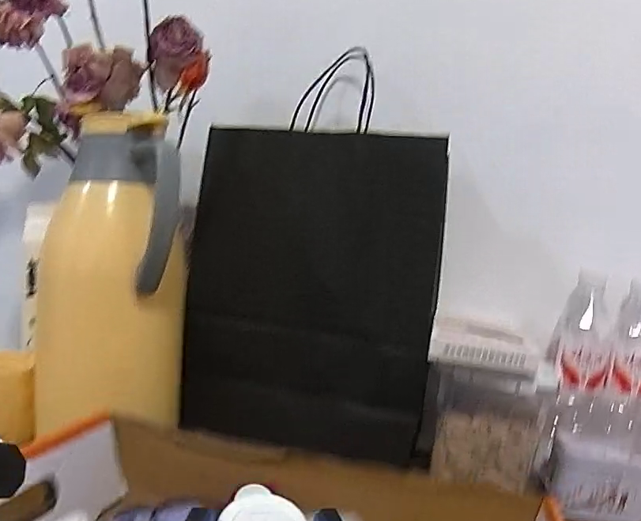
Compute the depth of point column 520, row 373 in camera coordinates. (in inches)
Its depth is about 18.8 inches.
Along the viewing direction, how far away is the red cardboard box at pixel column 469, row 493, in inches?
Roughly 13.9 inches.
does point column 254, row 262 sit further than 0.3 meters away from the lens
Yes
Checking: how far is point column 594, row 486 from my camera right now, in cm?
The camera is 47.1 centimeters from point column 594, row 486.
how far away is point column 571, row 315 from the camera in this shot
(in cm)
It's 59.8 centimeters away.
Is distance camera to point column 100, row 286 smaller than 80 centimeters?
Yes
